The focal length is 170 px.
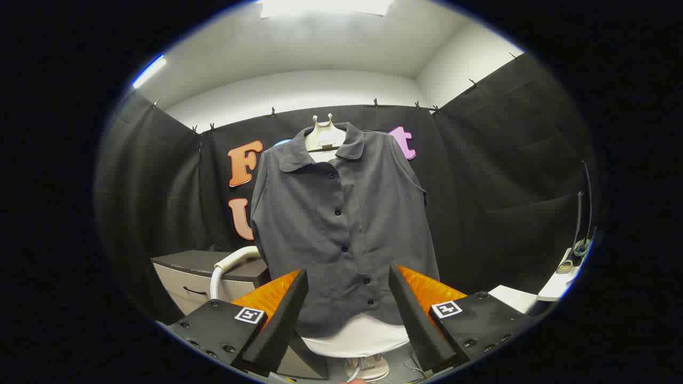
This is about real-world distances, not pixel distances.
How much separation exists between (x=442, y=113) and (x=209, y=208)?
2.098 meters

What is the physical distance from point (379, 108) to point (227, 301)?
158.1 cm

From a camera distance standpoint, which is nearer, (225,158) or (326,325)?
(326,325)

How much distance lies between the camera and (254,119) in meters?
1.158

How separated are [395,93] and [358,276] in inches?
76.22

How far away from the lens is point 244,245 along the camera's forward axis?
108.9 cm

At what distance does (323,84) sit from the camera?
4.534 ft

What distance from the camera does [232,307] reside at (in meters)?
0.060

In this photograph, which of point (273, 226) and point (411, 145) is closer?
point (273, 226)

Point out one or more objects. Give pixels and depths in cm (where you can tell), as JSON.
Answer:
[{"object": "white rounded form", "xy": [363, 338]}, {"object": "white hose", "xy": [227, 266], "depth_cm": 38.0}, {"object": "white table", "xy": [555, 288]}, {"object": "shirt", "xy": [341, 224], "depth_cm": 40.8}, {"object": "white hanger", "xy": [324, 133]}, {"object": "low cabinet", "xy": [205, 277]}]

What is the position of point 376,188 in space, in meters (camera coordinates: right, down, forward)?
(0.079, -0.033, 0.445)

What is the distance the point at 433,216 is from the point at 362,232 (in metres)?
0.873

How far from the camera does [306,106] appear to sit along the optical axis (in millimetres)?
1263

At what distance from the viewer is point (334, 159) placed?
1.496 ft

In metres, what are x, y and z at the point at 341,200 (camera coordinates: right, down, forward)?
(-0.011, 0.005, 0.424)

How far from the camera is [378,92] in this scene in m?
1.463

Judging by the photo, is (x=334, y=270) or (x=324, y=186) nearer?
(x=334, y=270)

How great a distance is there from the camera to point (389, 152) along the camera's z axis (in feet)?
1.540
